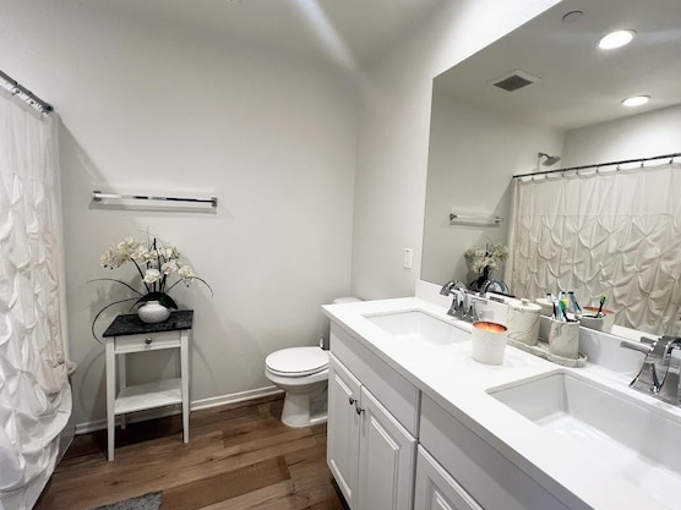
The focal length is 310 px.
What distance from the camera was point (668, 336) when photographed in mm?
829

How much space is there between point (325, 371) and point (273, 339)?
592 millimetres

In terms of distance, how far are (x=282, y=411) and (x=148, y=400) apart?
80 cm

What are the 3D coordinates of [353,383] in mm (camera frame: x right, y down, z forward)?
(58, 535, 1313)

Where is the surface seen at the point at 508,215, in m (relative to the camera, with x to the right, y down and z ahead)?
(0.74, -0.17, 1.34)

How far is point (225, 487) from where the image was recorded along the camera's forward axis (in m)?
1.59

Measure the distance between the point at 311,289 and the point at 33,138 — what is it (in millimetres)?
1714

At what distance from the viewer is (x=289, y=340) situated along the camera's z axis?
2426 millimetres

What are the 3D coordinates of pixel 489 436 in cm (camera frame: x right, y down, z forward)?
(32, 38, 66)

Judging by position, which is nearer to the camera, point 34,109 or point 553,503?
point 553,503

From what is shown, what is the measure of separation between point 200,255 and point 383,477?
168cm

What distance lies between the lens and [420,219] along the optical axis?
5.65ft

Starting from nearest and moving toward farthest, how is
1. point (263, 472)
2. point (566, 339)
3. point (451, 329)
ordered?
point (566, 339) < point (451, 329) < point (263, 472)

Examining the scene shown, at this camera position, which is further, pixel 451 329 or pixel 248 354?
pixel 248 354

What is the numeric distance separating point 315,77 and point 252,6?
62cm

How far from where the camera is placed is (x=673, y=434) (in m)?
0.70

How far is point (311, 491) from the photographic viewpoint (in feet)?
5.12

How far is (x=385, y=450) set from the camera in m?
1.08

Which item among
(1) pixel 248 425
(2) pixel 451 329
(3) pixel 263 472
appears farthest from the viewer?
(1) pixel 248 425

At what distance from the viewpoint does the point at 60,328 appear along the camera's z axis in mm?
1720

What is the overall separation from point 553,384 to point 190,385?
2.14 m

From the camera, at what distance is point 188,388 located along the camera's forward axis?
1.87 metres

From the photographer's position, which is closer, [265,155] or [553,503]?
[553,503]
